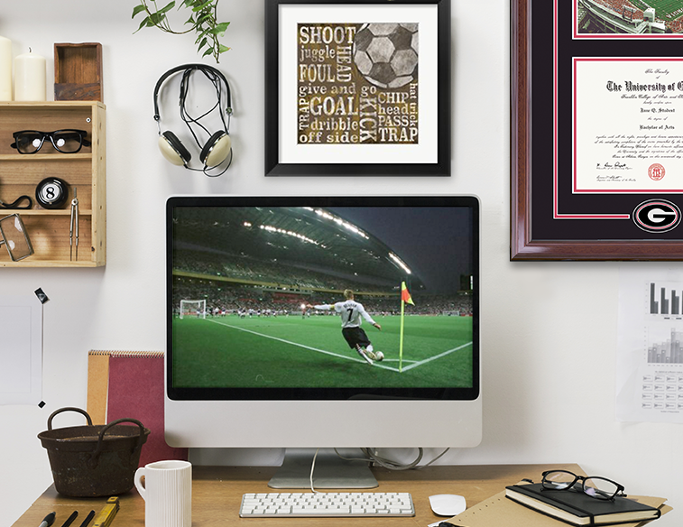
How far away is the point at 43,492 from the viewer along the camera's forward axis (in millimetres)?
1794

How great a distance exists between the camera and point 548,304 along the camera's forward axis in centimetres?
190

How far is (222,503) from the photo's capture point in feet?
5.25

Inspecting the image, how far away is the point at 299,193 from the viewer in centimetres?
188

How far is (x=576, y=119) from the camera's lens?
6.11ft

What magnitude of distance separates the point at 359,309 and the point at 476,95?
60 centimetres

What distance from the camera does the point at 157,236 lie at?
188cm

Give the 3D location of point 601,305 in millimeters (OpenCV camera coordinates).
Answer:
(602, 97, 1900)

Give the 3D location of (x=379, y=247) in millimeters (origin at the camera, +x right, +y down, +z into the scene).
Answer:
(77, -33, 1663)

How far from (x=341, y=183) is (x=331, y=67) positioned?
0.87 feet

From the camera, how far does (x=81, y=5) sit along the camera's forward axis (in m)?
1.86

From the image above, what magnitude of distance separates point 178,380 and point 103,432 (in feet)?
0.58

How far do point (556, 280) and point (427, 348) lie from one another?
423 millimetres

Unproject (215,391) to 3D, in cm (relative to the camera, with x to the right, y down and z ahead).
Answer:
(-26, 26, 166)

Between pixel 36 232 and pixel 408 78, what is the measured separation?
36.3 inches

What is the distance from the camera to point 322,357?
1664mm

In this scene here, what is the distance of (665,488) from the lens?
6.26 feet

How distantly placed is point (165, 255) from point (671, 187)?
1143 millimetres
